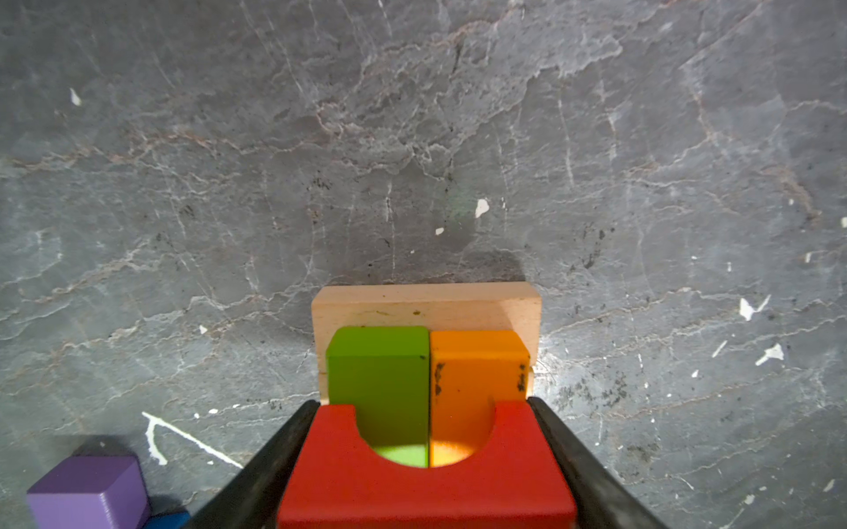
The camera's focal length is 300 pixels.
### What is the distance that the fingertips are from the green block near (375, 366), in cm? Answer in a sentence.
Distance from the claw tips to the green block near (375, 366) is estimated at 2.6cm.

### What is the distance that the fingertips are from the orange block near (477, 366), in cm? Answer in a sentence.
Distance from the claw tips to the orange block near (477, 366) is estimated at 2.7cm.

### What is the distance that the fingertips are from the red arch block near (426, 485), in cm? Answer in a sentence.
Distance from the claw tips to the red arch block near (426, 485) is estimated at 3.2cm.

